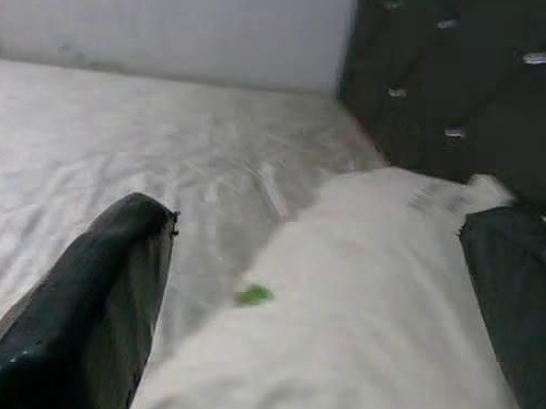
Measured point to point, the spot at pixel [473, 135] and the pillow at pixel [373, 325] are 52.9 centimetres apart.
The pillow at pixel [373, 325] is at a depth of 40.6 centimetres.
Of the two, the spot at pixel [103, 247] and the spot at pixel [418, 188], the farther is the spot at pixel [418, 188].
The camera is separated from the spot at pixel [473, 135] by 79.5 centimetres.
Looking through the camera, the spot at pixel [372, 374] is about 36.9 centimetres away.
The spot at pixel [69, 213] appears at a camera distance of 73.9 centimetres.
